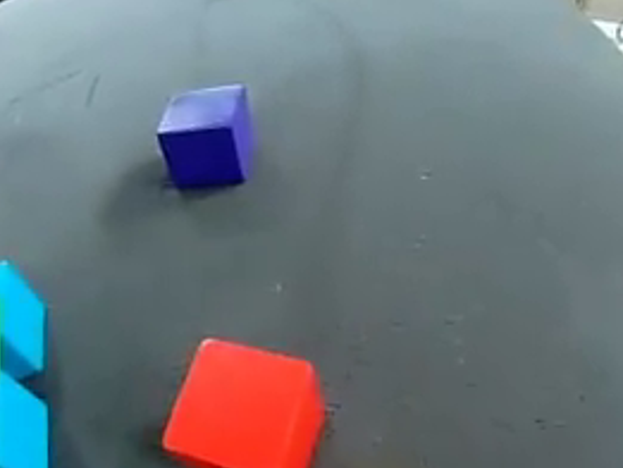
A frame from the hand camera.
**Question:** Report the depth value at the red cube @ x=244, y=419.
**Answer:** 11.0 cm, roughly.

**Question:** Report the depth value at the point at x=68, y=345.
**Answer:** 16.6 cm, roughly.

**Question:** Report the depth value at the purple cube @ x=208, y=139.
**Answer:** 19.0 cm, roughly.

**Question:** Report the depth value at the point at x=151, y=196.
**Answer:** 21.0 cm, roughly.

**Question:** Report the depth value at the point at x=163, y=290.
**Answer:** 17.6 cm, roughly.

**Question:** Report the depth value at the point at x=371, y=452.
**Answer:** 12.9 cm, roughly.

